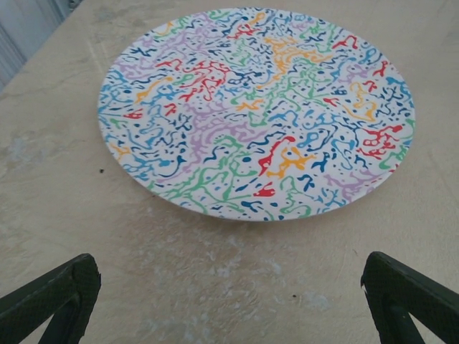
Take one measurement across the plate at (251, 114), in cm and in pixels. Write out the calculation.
Actual size ≈ 24.1 cm
Edges: (98, 114), (414, 114)
Size in pixels = 414 - 98 = 316 px
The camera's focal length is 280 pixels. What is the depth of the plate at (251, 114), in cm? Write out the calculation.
Distance = focal length · actual size / size in pixels = 280 · 24.1 / 316 = 21.4 cm
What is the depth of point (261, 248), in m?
0.166
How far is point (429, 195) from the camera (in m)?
0.185
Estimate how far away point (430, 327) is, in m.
0.068
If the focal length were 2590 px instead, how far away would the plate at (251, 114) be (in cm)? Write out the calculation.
Distance = focal length · actual size / size in pixels = 2590 · 24.1 / 316 = 197.5 cm
